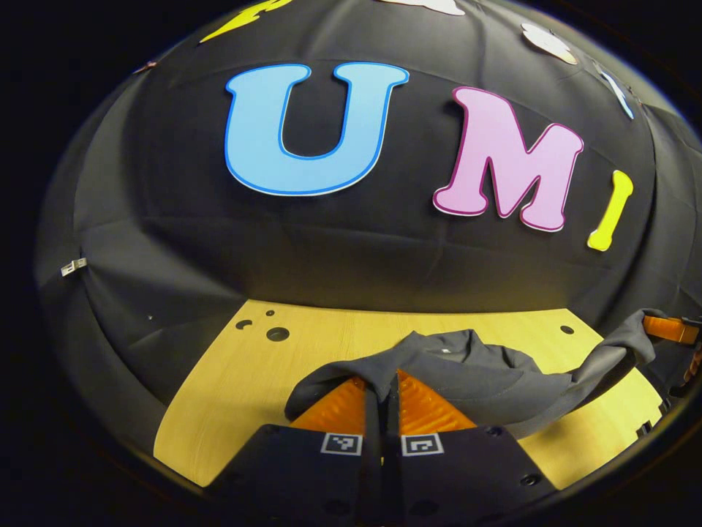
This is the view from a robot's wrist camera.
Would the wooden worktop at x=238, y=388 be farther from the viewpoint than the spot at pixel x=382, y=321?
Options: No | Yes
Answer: No
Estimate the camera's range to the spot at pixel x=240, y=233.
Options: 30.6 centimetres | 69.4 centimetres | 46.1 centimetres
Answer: 46.1 centimetres
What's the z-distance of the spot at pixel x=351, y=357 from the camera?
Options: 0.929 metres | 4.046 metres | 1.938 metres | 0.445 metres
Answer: 0.445 metres
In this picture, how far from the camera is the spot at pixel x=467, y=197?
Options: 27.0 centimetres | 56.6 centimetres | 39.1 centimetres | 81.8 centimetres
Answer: 39.1 centimetres
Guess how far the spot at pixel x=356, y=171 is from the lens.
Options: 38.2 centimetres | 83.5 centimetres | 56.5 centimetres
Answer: 38.2 centimetres
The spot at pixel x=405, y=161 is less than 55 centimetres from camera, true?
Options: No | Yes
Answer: Yes
